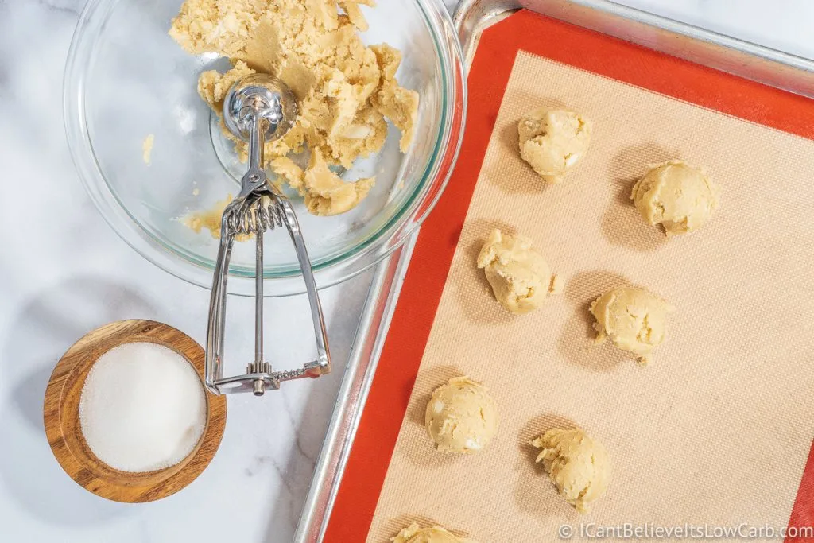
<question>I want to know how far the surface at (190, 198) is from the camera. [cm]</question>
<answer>49.5 cm</answer>
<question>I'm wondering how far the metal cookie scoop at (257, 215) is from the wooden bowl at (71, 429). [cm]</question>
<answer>18.7 cm</answer>
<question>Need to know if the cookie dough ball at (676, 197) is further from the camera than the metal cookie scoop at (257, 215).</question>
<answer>Yep</answer>
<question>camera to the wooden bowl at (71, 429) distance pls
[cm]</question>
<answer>52.3 cm</answer>
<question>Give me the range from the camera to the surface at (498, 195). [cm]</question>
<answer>55.8 cm</answer>
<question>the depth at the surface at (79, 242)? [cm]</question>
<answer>57.4 cm</answer>
